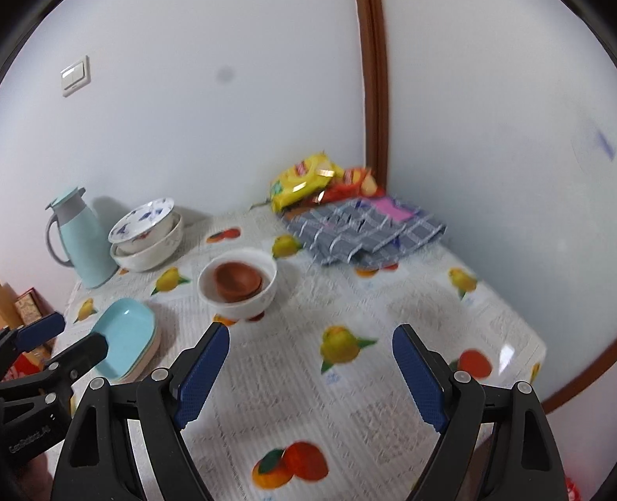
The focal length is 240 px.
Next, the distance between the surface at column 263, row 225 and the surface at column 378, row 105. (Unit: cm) 48.5 cm.
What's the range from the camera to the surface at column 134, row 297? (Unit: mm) 383 mm.
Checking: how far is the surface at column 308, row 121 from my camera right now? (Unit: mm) 602 mm.
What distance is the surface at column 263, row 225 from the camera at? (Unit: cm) 55.5 cm.
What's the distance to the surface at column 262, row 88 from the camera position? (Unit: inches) 19.8 in.
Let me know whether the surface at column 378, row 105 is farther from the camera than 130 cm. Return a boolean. False
